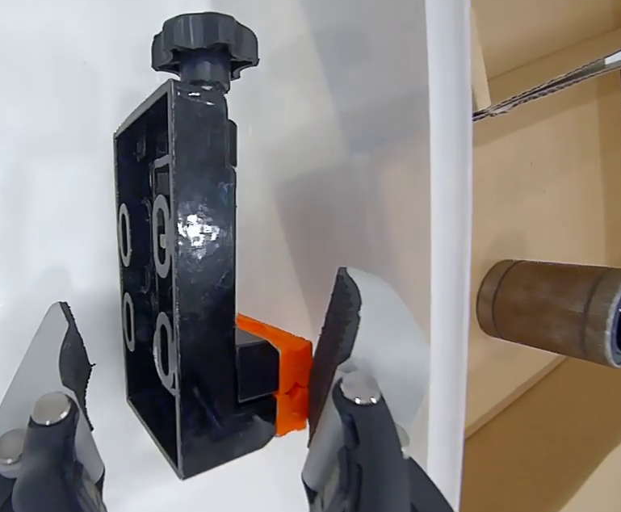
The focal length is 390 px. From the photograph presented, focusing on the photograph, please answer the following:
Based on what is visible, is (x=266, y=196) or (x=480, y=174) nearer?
(x=266, y=196)

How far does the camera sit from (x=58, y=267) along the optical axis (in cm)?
12.8

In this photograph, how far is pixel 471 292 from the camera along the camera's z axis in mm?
260

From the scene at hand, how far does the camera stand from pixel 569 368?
324 millimetres

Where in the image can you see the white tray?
(449,132)

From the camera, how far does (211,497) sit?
0.169 metres

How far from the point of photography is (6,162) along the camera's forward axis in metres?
0.118

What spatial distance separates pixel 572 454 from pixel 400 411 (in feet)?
0.761

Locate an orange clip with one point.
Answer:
(287, 374)

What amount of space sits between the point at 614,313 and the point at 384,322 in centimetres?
16.8

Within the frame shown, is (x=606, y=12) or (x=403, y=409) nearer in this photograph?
(x=403, y=409)

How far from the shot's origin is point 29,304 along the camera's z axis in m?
0.123

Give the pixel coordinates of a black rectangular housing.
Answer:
(176, 280)

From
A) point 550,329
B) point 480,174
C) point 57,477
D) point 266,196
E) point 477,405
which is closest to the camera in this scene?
point 57,477

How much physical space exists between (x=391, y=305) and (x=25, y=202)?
4.89 inches

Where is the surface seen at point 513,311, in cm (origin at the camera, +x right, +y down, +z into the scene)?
(11.6, 3.3, 24.7)

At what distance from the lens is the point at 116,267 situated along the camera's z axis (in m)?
0.139

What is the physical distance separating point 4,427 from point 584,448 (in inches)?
12.31

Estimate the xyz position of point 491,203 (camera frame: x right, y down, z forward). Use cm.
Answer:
(10.5, -3.1, 25.9)

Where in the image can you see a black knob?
[207, 44]

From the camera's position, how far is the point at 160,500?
0.155 metres
